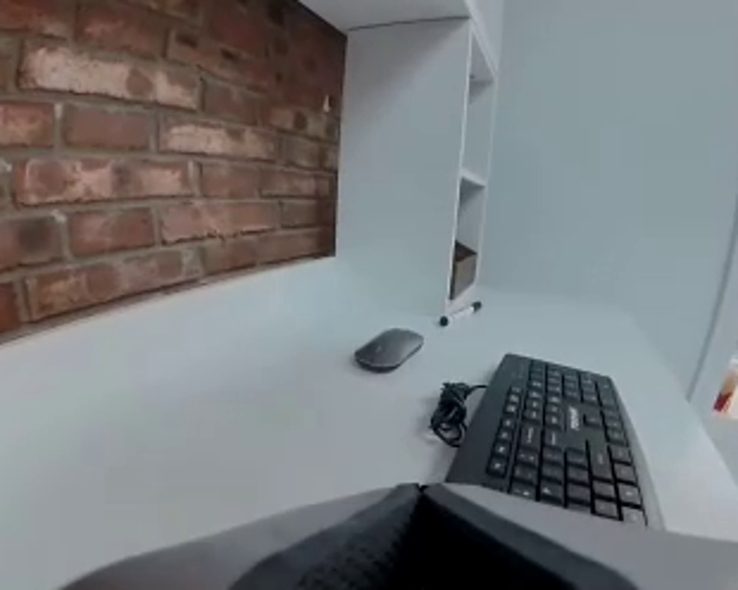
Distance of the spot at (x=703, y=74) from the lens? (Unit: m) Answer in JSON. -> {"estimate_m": 0.694}
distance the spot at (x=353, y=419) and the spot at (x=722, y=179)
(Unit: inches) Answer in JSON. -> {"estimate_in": 48.1}
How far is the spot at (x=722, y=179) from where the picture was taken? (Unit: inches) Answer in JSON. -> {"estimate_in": 29.3}
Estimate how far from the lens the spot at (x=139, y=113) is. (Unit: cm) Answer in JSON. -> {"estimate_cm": 38.3}
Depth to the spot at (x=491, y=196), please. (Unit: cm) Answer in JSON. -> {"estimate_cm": 104.4}
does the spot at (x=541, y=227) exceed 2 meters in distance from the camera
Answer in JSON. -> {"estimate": false}
